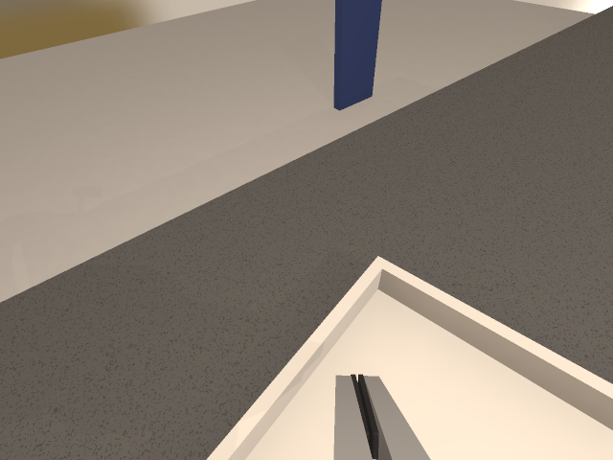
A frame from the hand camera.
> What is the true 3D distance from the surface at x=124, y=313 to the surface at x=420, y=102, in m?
about 0.364 meters
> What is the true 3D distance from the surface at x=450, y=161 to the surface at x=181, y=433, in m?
about 0.288 meters
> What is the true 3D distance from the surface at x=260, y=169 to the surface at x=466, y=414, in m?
about 1.633 meters
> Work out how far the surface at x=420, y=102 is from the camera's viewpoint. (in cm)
about 37.9 centimeters
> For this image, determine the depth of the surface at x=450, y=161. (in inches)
about 11.7 inches
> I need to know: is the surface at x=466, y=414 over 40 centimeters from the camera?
no
